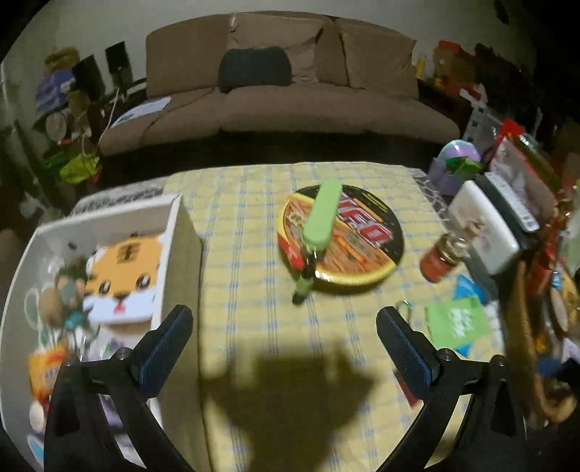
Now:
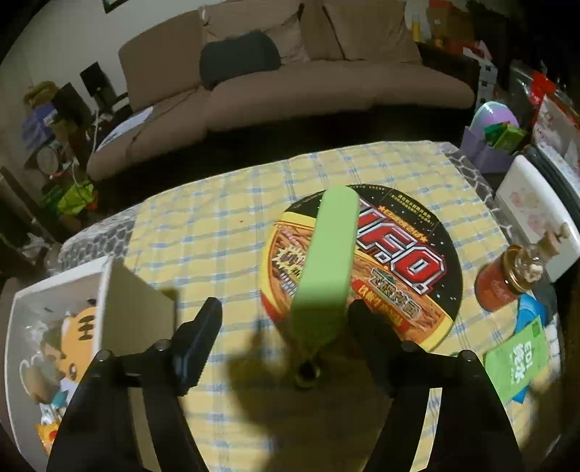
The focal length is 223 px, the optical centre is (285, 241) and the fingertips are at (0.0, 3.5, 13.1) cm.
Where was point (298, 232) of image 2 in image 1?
[302, 205]
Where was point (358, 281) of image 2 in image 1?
[336, 235]
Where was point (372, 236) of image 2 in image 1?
[347, 213]
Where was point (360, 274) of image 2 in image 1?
[338, 231]
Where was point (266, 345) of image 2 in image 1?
[271, 277]
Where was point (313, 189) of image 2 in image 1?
[311, 184]
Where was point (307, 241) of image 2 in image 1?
[307, 210]
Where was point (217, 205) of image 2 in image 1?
[239, 186]
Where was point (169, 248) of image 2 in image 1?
[197, 210]
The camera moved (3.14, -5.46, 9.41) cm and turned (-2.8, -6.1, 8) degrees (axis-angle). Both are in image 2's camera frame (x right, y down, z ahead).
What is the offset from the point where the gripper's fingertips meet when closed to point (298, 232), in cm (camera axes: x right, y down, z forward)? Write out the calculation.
Same point in image 1: (302, 205)
Lens distortion: small
Without the rotation = (302, 205) rotated by (2.8, 6.1, -8) degrees = (320, 189)
Disparity in y = 189 - 232 = -43 px
Pixels from centre = 189 - 241 = -52 px
Depth = (focal length × move down - pixels from centre × move ahead) / disparity = (223 × (-5.46) - (-52) × 9.41) / (-43) = (-1217.58 - (-489.32)) / (-43) = -728.26 / (-43) = 16.9 cm
Right of the camera = (x - centre x) × depth / focal length = (298 - 285) × 16.9 / 223 = 1.0 cm
Down from the camera = (y - centre y) × depth / focal length = (232 - 241) × 16.9 / 223 = -0.7 cm
Offset = (right, down, depth) - fingertips = (1.0, -0.7, 16.9) - (0.0, 3.5, 13.1) = (1.0, -4.2, 3.8) cm
Between the fingers? no
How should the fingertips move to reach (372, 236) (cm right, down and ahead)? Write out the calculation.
Same point in image 1: (347, 213)
Lens distortion: small
Without the rotation = (347, 213) rotated by (2.8, 6.1, -8) degrees = (368, 190)
Disparity in y = 190 - 236 = -46 px
Pixels from centre = 190 - 241 = -51 px
Depth = (focal length × move down - pixels from centre × move ahead) / disparity = (223 × (-5.46) - (-51) × 9.41) / (-46) = (-1217.58 - (-479.91)) / (-46) = -737.67 / (-46) = 16.0 cm
Right of the camera ≈ 6.7 cm
Down from the camera ≈ -0.4 cm
Offset = (right, down, depth) - fingertips = (6.7, -0.4, 16.0) - (0.0, 3.5, 13.1) = (6.7, -3.9, 2.9) cm
Between the fingers? no
